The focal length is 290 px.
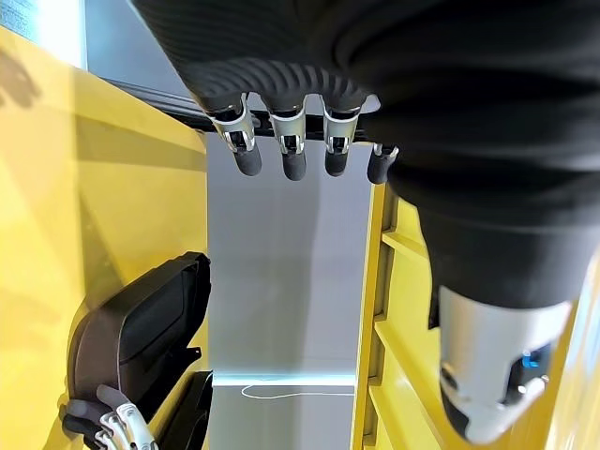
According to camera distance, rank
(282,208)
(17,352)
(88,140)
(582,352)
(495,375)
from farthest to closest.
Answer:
(282,208) > (88,140) > (17,352) > (582,352) > (495,375)

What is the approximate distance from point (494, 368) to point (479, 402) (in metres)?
0.011

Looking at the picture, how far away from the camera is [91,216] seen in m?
0.239

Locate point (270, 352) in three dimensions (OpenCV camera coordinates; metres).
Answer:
(-0.117, 0.356, 0.947)

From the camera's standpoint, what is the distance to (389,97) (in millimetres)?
58

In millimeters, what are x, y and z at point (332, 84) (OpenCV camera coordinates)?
(8, -47, 89)

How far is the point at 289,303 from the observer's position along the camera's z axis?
923 millimetres

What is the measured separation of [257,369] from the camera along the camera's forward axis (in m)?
0.954

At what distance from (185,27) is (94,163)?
0.225m

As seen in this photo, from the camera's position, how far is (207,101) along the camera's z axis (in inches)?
3.81

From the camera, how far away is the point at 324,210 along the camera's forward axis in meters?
0.871

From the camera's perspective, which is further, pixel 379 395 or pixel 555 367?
pixel 379 395

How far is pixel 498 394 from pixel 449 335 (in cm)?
1.7

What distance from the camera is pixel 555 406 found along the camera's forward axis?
6.12 inches

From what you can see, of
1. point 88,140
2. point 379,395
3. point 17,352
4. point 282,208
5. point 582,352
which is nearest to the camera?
point 582,352

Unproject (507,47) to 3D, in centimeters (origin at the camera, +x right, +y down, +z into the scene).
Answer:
(2.8, -2.7, 4.1)

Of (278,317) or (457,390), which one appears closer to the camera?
(457,390)

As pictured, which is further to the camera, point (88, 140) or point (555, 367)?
point (88, 140)

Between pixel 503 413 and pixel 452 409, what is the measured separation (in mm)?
11

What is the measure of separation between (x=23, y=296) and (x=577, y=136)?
0.259 meters

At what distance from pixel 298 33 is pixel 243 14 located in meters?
0.012

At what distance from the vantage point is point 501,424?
7.0cm

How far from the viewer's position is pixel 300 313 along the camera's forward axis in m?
0.929
